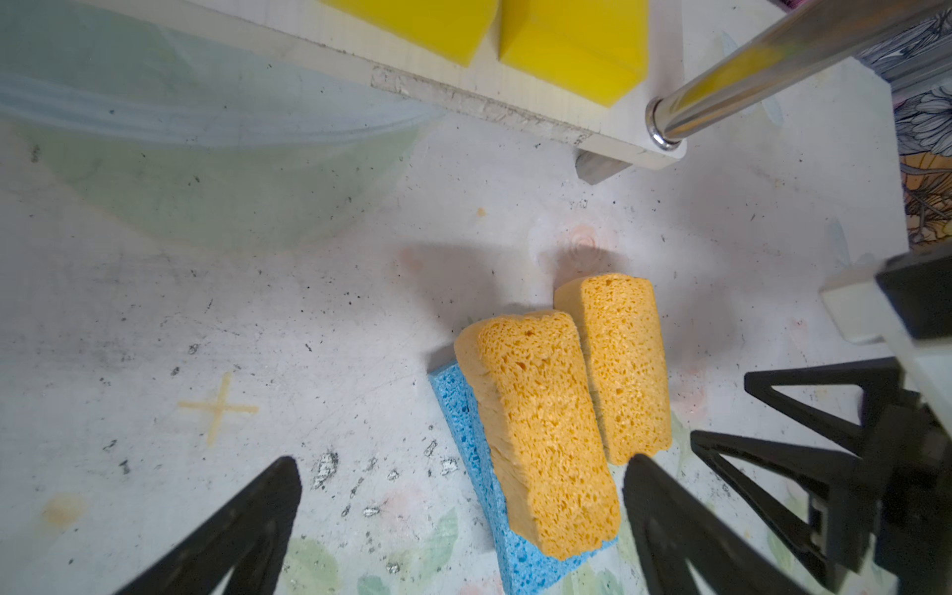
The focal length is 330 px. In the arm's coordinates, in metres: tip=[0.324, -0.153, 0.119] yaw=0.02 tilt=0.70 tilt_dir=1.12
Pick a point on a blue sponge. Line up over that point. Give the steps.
Blue sponge: pixel (530, 571)
Spot straight below the gripper: (394, 409)
Offset right in the image ≈ 0.071 m
Offset up in the image ≈ -0.080 m
Image right, in the arm's axes = (cos(yaw), sin(yaw)) = (cos(0.02), sin(0.02)) = (1.000, 0.020)
Image up, in the arm's axes = (-sin(yaw), cos(yaw)) = (-0.020, 1.000)
Move = offset right × image right + offset up × image up = 0.071 × (1.000, 0.020) + (-0.080) × (-0.020, 1.000) = (0.073, -0.079) m
Goal = tip + move = (0.324, -0.153) + (0.073, -0.079) = (0.397, -0.232) m
Distance to move = √(0.073² + (-0.079)²) = 0.108 m
Lined up before moving (within 0.02 m)? 0.108 ≥ 0.02, so no
